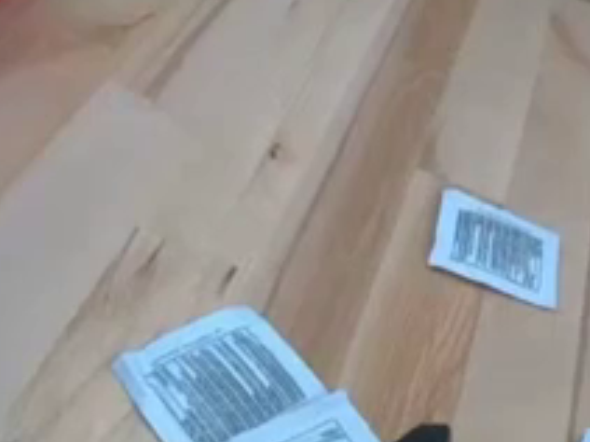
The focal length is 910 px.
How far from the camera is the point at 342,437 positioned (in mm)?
299

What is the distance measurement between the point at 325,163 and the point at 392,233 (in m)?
0.045

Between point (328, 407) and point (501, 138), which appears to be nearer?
point (328, 407)

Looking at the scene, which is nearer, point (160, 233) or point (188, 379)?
point (188, 379)

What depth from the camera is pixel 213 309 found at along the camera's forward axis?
329 mm

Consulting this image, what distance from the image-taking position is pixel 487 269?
374mm

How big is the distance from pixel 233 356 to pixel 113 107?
129mm

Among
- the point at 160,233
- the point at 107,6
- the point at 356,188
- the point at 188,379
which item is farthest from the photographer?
the point at 107,6

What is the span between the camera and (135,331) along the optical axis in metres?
0.315

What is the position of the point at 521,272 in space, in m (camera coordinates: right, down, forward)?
(0.096, 0.022, 0.379)

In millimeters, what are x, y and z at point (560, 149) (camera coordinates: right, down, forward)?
(135, -37, 453)

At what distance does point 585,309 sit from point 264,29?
20.5 centimetres

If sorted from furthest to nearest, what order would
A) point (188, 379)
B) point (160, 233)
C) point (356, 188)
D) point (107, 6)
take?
point (107, 6) → point (356, 188) → point (160, 233) → point (188, 379)

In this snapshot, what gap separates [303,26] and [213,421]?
239 millimetres

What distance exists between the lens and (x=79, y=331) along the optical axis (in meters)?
0.310

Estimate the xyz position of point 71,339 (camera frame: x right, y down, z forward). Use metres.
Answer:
(-0.069, 0.039, 0.307)

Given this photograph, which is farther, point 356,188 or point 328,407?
point 356,188

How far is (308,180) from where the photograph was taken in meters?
0.388

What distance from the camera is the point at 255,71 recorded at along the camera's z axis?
43.3cm

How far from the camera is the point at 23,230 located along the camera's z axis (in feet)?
1.102

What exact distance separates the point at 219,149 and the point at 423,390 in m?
0.134

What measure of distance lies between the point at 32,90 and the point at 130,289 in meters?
0.104

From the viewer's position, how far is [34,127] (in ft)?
1.224
